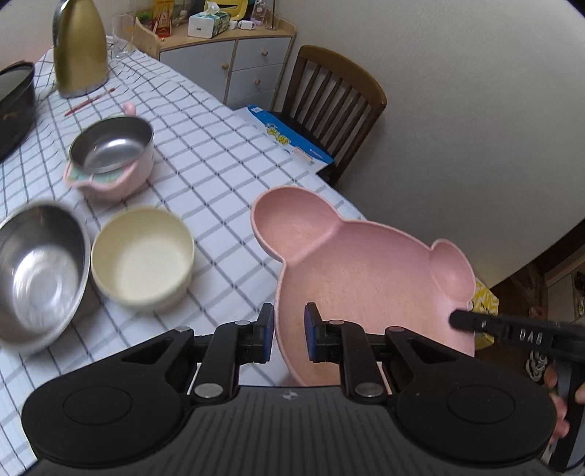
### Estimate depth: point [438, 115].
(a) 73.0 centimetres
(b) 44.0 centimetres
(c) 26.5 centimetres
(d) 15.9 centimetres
a

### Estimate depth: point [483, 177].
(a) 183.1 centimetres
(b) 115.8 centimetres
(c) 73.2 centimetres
c

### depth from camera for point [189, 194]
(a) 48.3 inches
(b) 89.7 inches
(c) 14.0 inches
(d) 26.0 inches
c

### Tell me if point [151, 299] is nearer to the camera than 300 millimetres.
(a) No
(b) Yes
b

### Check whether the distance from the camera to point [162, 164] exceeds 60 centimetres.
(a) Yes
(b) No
b

